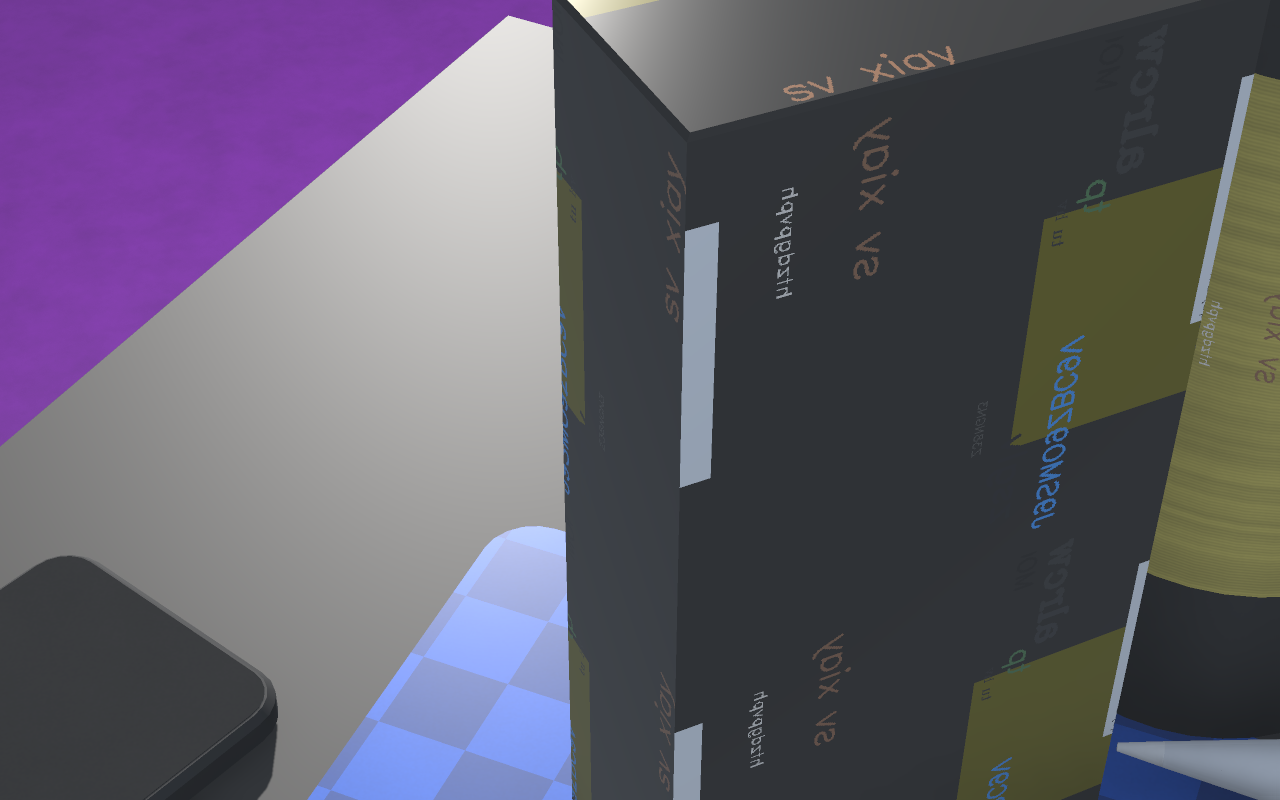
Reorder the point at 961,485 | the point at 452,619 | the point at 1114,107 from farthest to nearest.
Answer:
the point at 452,619, the point at 961,485, the point at 1114,107

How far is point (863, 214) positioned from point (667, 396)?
0.118 feet

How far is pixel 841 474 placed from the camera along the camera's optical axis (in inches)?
12.00

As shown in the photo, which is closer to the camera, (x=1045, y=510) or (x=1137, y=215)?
(x=1137, y=215)

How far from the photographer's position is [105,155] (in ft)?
7.239

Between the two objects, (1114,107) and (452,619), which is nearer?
(1114,107)

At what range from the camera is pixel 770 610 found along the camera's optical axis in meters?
0.316

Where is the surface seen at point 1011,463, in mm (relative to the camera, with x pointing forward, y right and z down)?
(321, 56, 10)

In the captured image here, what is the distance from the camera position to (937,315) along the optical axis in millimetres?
294

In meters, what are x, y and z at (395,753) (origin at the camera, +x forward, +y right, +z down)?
(0.424, -0.049, 0.071)

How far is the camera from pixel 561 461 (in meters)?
0.493

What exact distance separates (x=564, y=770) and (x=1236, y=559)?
0.136 metres

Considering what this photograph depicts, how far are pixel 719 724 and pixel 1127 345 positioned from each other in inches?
3.32

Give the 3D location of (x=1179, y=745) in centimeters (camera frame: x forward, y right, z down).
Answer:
(41.2, 10.4, 6.7)

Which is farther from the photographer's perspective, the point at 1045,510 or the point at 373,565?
the point at 373,565

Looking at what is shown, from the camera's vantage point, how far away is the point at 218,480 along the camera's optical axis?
1.599 ft

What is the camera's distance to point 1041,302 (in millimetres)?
302

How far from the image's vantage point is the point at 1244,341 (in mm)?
367

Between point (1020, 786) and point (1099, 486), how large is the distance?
0.228 feet

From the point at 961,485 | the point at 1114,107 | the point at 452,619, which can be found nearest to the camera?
the point at 1114,107

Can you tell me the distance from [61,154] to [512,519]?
6.049ft

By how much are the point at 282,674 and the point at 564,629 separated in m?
0.060

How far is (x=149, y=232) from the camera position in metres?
2.100
